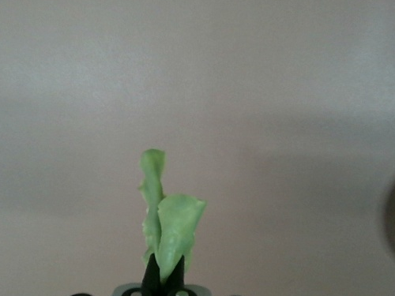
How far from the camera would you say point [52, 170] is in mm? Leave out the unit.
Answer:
426
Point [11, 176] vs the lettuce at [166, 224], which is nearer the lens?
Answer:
lettuce at [166, 224]
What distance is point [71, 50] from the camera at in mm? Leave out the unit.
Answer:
399
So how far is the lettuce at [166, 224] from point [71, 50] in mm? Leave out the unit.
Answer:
337
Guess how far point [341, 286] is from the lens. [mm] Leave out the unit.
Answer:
433
